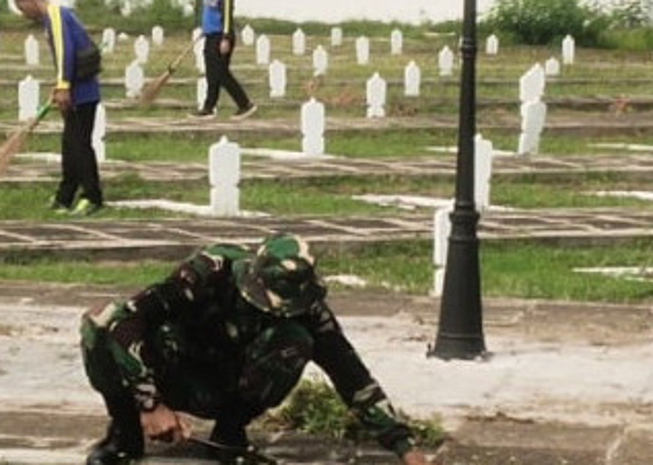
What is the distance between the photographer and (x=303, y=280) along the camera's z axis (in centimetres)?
737

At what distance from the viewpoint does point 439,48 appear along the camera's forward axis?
139ft

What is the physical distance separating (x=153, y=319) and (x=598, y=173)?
13.1 m

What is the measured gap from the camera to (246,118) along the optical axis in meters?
25.0

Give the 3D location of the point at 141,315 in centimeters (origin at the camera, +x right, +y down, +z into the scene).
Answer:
(-60, 27, 762)

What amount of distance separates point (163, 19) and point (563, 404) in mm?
41793

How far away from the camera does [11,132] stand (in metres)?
23.1

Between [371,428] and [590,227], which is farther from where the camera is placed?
[590,227]

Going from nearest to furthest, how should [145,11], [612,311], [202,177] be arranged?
[612,311] < [202,177] < [145,11]

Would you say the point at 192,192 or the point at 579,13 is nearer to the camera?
the point at 192,192

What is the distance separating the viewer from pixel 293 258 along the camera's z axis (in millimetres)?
7382

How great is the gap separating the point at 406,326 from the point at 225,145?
516 cm

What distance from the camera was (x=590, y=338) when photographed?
1130 centimetres

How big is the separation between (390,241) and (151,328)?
25.1 ft

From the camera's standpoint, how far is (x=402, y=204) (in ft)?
59.7

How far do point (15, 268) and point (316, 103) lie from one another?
7.49m

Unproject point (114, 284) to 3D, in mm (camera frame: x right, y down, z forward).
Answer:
(-1210, 300, 13429)

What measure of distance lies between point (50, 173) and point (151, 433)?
11.7 meters

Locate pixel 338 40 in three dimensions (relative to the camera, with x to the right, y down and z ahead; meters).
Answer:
(0.23, -3.63, 44.32)

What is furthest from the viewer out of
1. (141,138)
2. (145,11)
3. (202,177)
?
(145,11)

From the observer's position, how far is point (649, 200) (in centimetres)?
1866

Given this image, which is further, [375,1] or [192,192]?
[375,1]

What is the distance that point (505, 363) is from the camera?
1042cm
